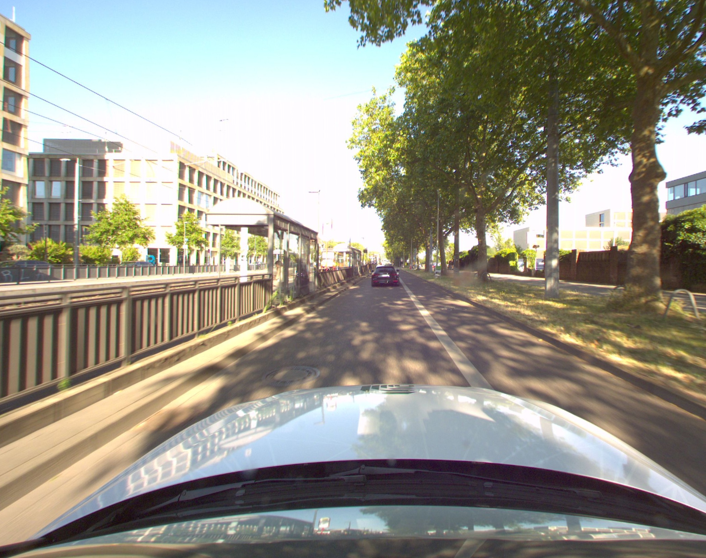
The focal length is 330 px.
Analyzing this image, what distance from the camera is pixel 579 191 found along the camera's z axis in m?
22.9

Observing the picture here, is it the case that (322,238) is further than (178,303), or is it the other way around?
(322,238)

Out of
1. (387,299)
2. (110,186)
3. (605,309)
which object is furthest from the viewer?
(110,186)

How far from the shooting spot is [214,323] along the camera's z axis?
6.22m

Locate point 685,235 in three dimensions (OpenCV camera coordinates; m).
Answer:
(16.35, -2.10, 14.47)

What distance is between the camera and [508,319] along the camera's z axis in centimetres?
792

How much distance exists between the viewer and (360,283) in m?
24.9

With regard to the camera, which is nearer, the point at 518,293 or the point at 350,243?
the point at 518,293

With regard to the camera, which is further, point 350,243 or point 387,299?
point 350,243

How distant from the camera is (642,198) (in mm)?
7587

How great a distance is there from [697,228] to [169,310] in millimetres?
21303

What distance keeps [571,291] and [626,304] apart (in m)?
7.96

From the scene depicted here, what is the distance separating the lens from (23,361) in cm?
312

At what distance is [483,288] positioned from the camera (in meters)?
16.8

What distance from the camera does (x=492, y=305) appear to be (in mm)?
9924

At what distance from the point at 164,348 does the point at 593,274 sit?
27.0 metres

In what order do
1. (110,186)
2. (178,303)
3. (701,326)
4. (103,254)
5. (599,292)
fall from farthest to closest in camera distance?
(110,186) → (103,254) → (599,292) → (701,326) → (178,303)

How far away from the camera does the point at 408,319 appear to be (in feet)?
28.9

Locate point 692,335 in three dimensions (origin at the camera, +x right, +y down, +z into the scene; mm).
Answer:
(6389, 1058, 5623)

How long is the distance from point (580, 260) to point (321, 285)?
21.4m

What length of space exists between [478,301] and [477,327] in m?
4.06

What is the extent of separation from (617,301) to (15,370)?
36.5 ft

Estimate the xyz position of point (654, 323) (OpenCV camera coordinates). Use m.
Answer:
(6.51, 0.96, 6.52)
